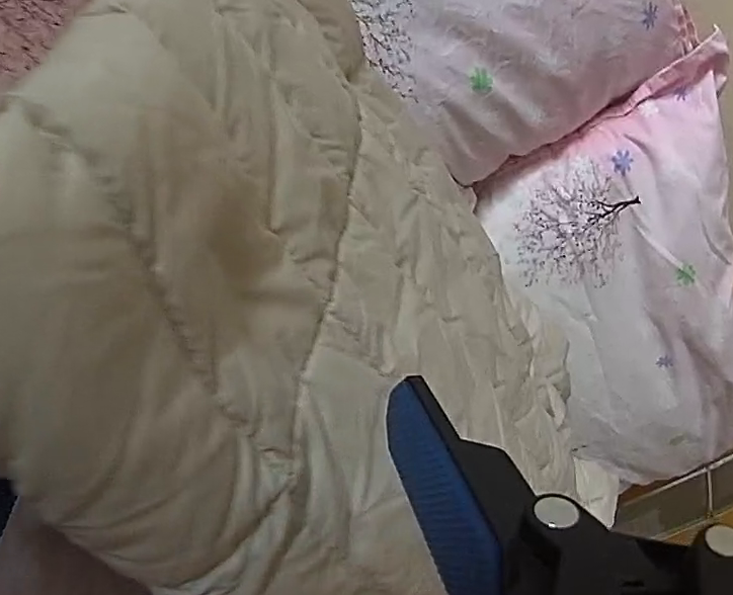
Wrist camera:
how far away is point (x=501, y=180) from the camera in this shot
594mm, roughly.
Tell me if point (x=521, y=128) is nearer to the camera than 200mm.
No.
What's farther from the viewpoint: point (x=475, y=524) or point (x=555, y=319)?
Probably point (x=555, y=319).
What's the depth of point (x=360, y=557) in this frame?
The depth is 120mm.
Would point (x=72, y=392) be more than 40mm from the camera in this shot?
Yes.
